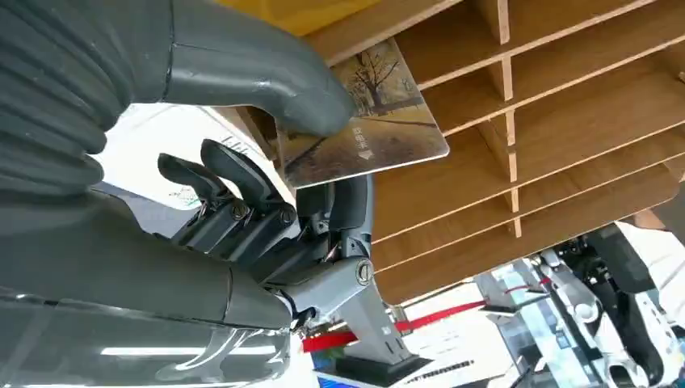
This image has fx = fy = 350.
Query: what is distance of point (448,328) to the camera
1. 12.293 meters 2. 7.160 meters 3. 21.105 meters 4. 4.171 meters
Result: 2.
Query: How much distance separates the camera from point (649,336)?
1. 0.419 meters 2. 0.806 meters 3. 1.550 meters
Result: 3.
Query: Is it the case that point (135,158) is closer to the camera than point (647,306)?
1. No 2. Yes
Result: 2.
